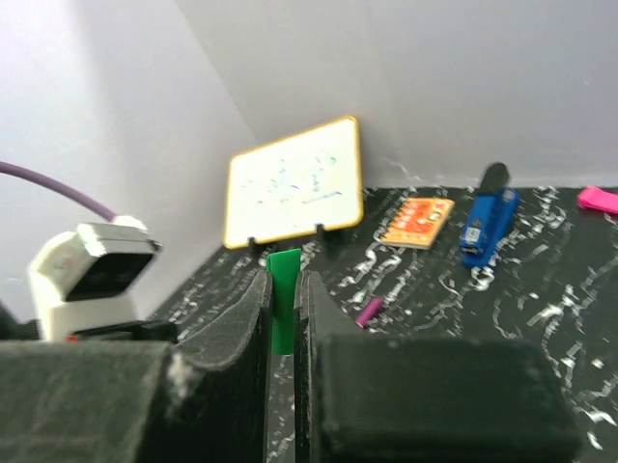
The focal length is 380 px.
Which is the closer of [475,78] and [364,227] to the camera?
[475,78]

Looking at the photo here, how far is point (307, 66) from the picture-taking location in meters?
0.68

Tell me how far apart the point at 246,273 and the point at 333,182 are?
230mm

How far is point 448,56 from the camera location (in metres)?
0.52

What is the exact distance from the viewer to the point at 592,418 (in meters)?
0.29

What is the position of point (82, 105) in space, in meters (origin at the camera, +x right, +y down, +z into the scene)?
(-0.404, -0.230, 0.669)

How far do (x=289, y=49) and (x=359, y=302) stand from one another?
468 millimetres

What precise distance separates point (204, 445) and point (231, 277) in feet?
2.26

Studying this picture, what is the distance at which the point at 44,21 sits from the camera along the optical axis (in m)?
0.62

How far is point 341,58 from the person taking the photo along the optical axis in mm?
625

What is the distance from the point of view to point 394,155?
27.14 inches

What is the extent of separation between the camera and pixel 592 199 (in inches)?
17.71

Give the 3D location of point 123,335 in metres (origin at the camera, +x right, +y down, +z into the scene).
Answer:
(-0.101, 0.054, 0.205)

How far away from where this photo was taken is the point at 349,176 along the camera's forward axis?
25.68 inches

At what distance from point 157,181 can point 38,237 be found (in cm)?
23.0

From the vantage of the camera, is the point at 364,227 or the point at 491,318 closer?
the point at 491,318

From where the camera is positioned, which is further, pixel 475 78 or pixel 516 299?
pixel 475 78

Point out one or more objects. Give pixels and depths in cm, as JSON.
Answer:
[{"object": "purple cap", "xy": [369, 309], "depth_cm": 48.0}, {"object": "green pen cap", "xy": [285, 294], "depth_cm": 13.5}]
